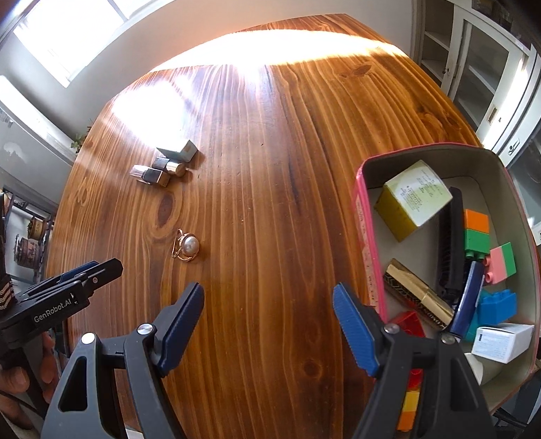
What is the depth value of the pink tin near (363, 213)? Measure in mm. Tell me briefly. It's 145 millimetres away.
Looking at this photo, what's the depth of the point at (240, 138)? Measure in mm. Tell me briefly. Maybe 270 millimetres.
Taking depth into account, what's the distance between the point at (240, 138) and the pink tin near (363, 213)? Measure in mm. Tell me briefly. Close to 194 millimetres.
